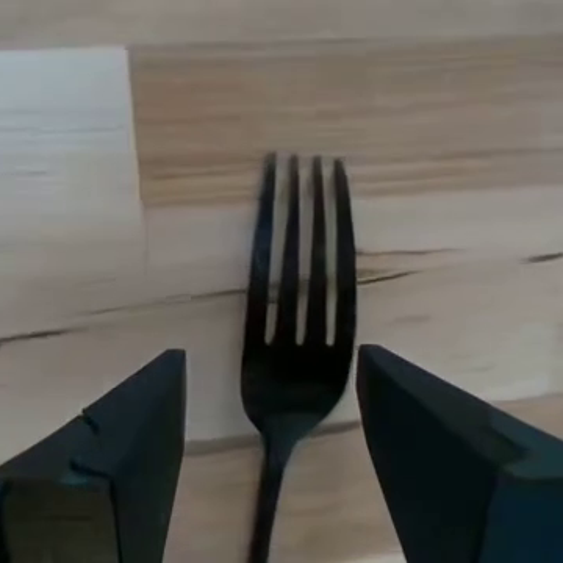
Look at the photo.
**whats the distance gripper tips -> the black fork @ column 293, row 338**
1 cm, roughly.

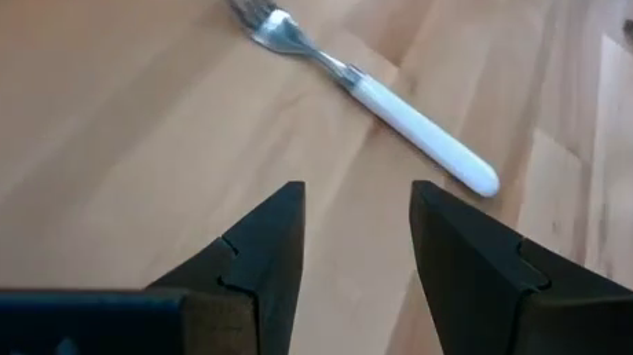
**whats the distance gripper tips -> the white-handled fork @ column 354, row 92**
10 cm, roughly.

